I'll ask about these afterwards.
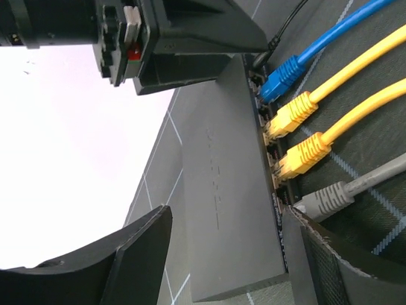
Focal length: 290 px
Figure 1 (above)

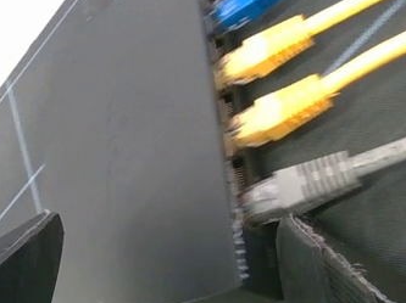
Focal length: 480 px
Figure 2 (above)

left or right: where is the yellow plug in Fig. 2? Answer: right
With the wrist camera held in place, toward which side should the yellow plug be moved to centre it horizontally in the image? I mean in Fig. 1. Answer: left
